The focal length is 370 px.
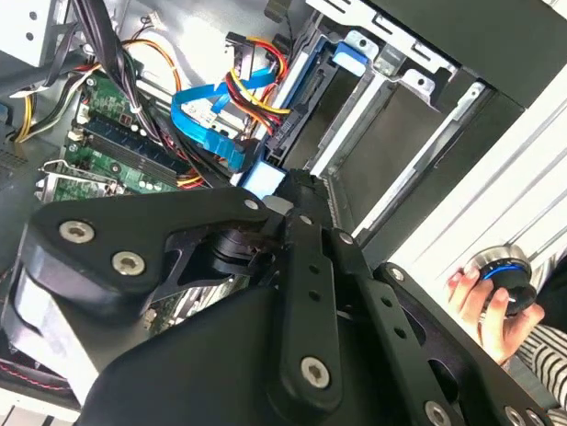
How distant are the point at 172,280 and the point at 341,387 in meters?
0.054

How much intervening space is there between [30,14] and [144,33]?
157 millimetres

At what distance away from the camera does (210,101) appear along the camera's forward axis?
313 mm

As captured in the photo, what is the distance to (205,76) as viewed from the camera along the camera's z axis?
33.5 cm

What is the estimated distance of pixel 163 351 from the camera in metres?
0.061

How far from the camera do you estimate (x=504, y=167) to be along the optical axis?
38.2 cm

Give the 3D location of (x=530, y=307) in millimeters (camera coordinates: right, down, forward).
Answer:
(282, 108, 416)

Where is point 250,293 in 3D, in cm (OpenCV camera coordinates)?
(-0.8, 1.8, 8.3)

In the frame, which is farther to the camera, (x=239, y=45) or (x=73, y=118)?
(x=73, y=118)

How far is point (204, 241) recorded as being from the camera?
107 millimetres

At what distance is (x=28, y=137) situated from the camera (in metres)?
0.343

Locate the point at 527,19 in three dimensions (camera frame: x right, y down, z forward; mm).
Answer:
(105, -83, 157)

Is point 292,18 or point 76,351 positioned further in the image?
point 292,18

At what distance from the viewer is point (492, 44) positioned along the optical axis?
16.1 cm

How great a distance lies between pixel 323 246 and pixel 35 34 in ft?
0.562

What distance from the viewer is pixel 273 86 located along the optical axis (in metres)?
0.251

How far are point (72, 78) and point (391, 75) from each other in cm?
27.7

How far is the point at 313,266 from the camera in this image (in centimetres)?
9.2

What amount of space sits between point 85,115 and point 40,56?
0.158 m

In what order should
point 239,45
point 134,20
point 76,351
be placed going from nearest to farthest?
point 76,351 → point 239,45 → point 134,20

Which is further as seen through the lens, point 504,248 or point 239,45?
point 504,248

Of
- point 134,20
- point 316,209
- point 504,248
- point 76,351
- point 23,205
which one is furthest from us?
point 504,248

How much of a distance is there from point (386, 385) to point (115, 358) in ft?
0.171
